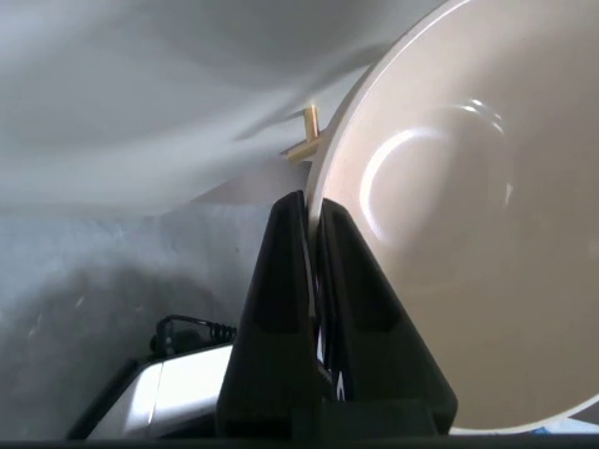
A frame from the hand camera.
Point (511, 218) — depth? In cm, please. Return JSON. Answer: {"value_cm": 19.1}
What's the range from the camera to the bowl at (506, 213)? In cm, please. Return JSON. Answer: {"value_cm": 19.2}
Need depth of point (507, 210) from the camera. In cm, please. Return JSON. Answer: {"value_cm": 19.2}
